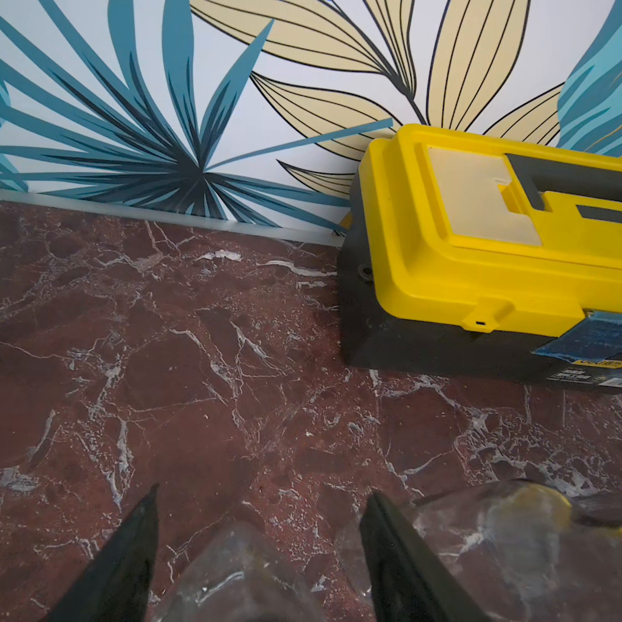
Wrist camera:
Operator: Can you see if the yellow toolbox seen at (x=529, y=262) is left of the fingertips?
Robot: no
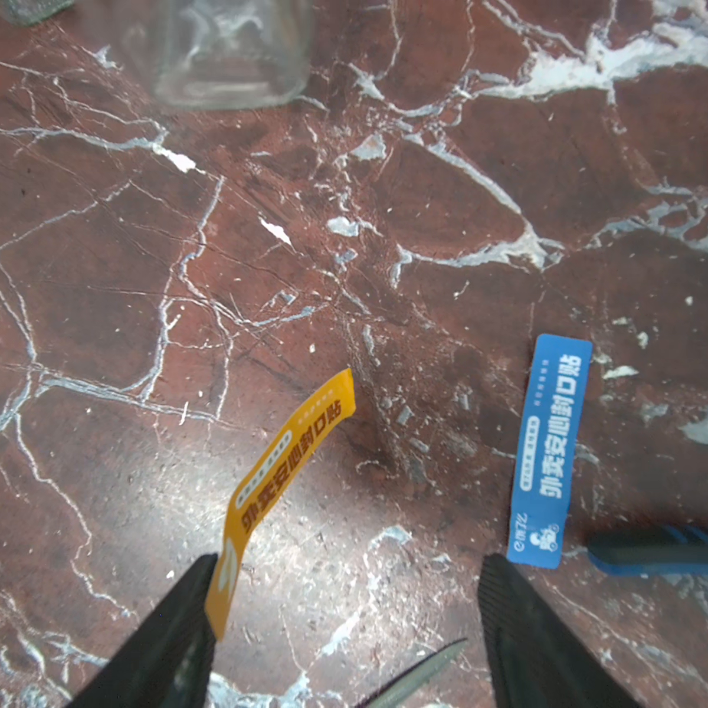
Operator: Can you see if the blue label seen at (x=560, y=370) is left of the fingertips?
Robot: no
